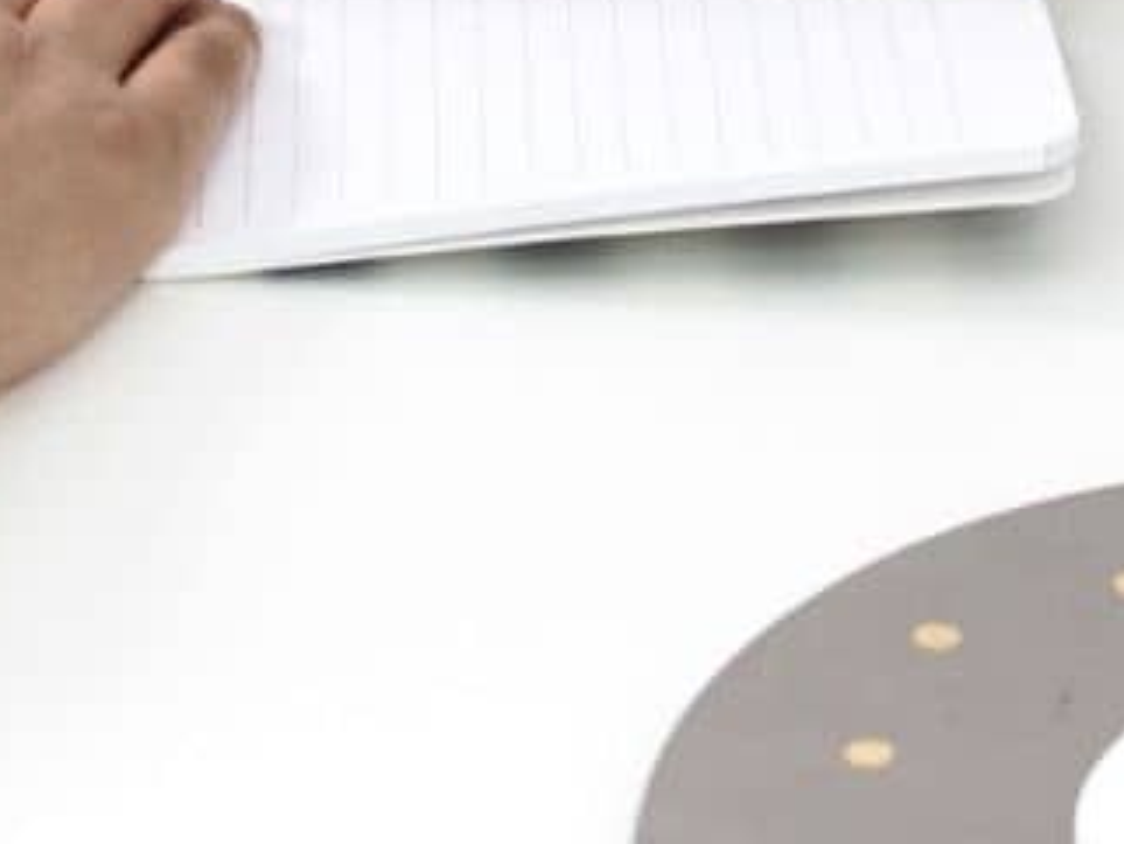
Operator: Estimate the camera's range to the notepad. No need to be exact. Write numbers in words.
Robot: eight hundred thirty-one millimetres
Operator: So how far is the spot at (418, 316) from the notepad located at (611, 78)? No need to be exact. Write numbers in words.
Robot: fifty-nine millimetres
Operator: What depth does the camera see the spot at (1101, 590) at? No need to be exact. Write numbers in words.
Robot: seven hundred twenty-seven millimetres
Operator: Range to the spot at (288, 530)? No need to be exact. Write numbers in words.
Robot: seven hundred forty-four millimetres
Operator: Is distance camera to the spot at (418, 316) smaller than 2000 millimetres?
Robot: yes
